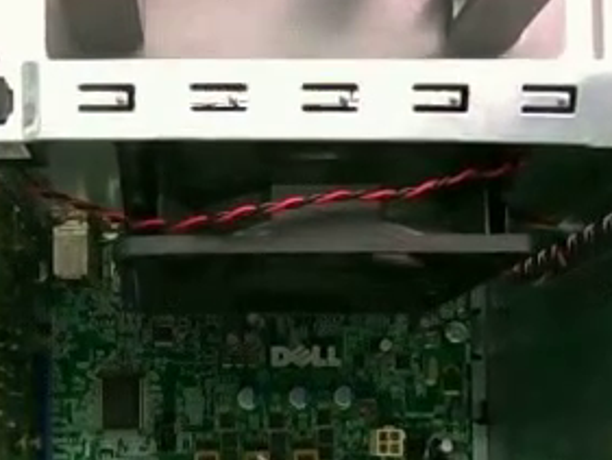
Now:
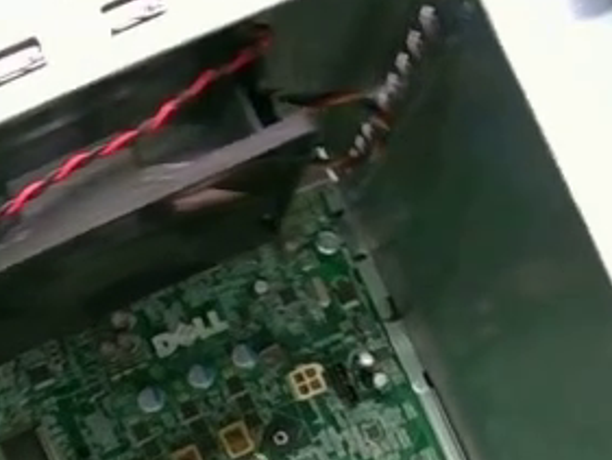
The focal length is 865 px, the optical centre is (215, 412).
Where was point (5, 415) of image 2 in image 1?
[118, 355]
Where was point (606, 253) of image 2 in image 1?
out of view
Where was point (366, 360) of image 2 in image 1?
[446, 447]
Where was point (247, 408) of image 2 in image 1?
[325, 441]
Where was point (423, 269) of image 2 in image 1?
[534, 392]
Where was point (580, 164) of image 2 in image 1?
out of view
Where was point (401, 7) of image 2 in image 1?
out of view
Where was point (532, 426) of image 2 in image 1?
out of view
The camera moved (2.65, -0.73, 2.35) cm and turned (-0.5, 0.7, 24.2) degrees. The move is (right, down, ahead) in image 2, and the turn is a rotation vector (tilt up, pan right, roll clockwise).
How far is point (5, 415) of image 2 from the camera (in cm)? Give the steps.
Same point in image 1: (118, 355)
Lens distortion: small
With the camera's turn undone = (118, 355) rotated by (0.5, -0.7, -24.2) degrees = (91, 395)
Disparity in x = 91 - 5 = 86 px
Pixels from centre = 91 - 215 = -124 px
Depth = (focal length × move right - pixels from centre × move ahead) / disparity = (865 × 2.65 - (-124) × 2.35) / 86 = (2292.25 - (-291.4)) / 86 = 2583.65 / 86 = 30.0 cm
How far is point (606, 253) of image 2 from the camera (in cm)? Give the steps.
Same point in image 1: out of view, so can't triangulate
Estimated depth ≈ 16.2 cm
